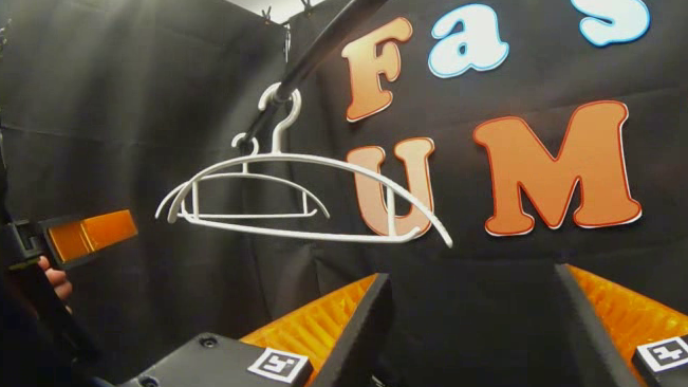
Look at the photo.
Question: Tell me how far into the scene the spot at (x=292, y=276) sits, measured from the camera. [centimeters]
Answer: Looks like 122.2 centimeters.

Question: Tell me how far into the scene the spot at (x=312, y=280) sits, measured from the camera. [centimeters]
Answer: Looks like 124.6 centimeters.

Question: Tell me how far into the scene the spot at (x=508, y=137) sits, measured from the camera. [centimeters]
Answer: Looks like 65.5 centimeters.

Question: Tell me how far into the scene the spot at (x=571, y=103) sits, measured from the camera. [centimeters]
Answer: Looks like 54.7 centimeters.

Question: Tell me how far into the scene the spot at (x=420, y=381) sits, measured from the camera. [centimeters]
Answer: Looks like 93.9 centimeters.

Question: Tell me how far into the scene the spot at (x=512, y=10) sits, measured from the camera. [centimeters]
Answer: Looks like 62.0 centimeters.

